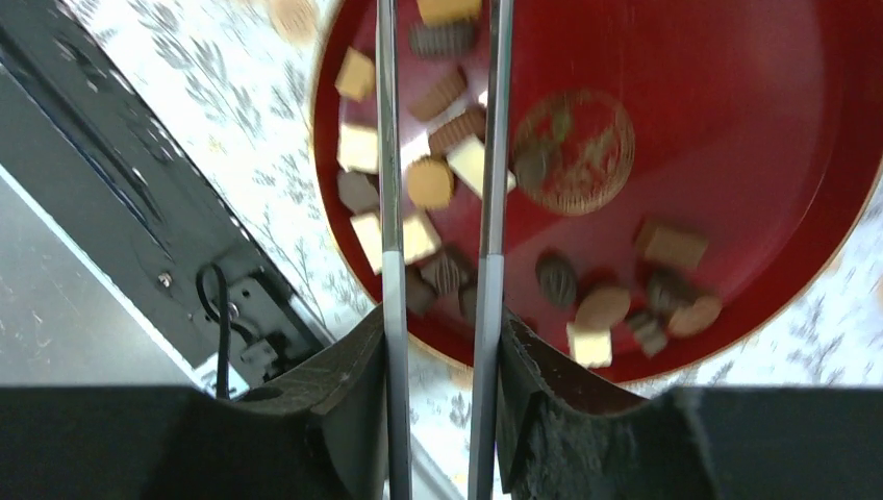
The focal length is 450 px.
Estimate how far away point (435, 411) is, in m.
0.350
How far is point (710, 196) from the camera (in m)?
0.265
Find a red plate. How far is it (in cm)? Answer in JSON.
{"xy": [731, 85], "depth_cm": 24.2}
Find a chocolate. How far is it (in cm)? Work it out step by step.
Position in the image: (556, 275)
Endpoints: (556, 254), (556, 305)
Size in the image = 305 - 254 = 51 px
Physical size ≈ 3.2 cm
Distance from the camera = focal length × physical size / size in the image = 450 × 3.2 / 51 = 28.2 cm
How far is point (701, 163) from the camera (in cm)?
25.8
